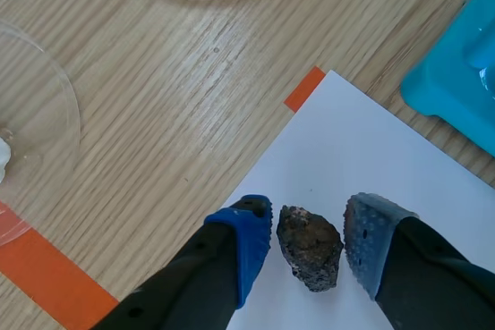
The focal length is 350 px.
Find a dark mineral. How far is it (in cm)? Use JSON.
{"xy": [311, 242], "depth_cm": 12.7}
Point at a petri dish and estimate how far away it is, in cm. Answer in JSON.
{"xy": [32, 102], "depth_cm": 13.7}
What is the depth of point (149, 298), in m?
0.075
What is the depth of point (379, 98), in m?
0.134
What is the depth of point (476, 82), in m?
0.118
